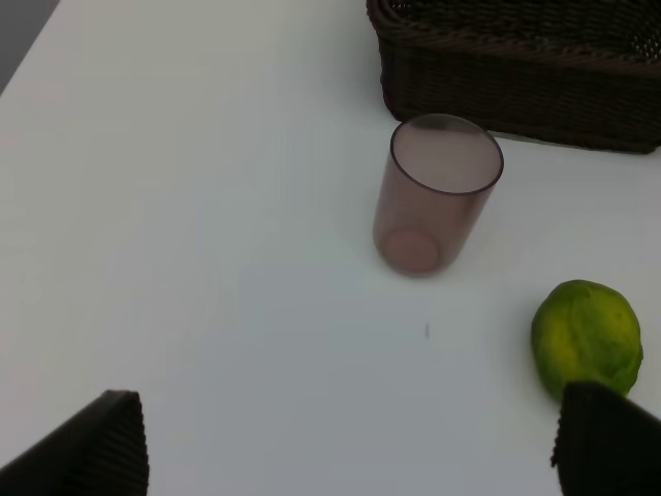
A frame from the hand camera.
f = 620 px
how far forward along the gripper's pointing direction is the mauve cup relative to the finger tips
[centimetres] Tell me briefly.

24 cm from the fingertips.

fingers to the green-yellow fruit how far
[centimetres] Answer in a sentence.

The fingertips are 27 cm from the green-yellow fruit.

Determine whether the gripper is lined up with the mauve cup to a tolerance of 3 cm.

nope

